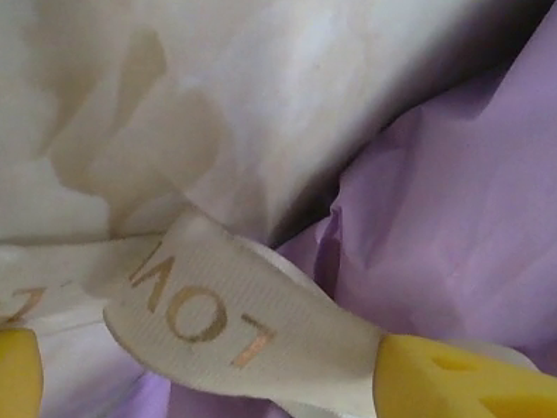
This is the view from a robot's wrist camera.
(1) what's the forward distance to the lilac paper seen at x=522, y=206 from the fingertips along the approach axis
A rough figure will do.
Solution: 3 cm
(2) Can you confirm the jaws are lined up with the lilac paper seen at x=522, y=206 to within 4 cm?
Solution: no
